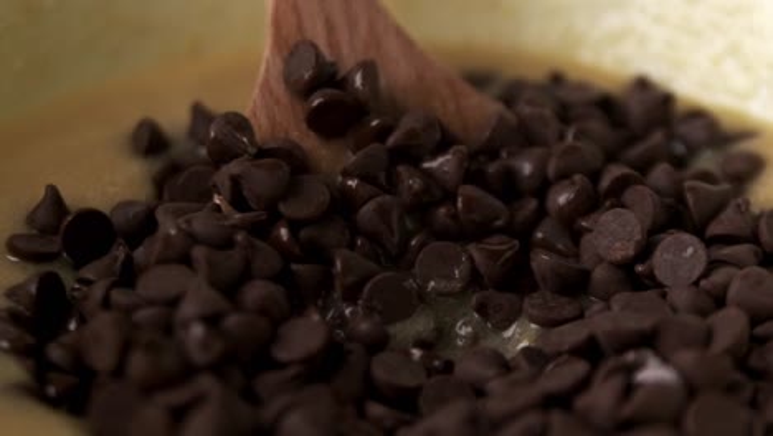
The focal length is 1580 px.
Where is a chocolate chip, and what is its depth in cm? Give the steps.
Position in the image: (384, 223)
Edge pixels: (370, 200), (400, 251)
Size in pixels = √((400 - 370)² + (251 - 200)²) = 59 px
Actual size ≈ 1.0 cm
Depth = focal length · actual size / size in pixels = 1580 · 1.0 / 59 = 26.8 cm
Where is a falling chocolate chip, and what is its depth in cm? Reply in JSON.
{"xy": [48, 212], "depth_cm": 28.0}
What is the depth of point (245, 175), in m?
0.27
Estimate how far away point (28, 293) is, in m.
0.26
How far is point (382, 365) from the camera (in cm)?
25.1
